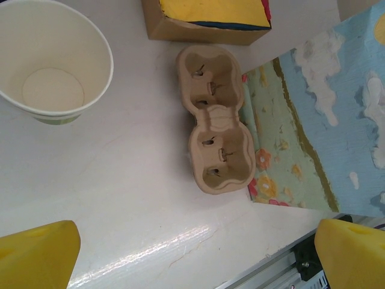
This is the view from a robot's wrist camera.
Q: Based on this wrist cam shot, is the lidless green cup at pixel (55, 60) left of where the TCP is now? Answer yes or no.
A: yes
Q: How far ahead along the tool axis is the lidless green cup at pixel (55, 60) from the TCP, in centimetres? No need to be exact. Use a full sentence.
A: To be level with the lidless green cup at pixel (55, 60), the gripper must still advance 19 cm.
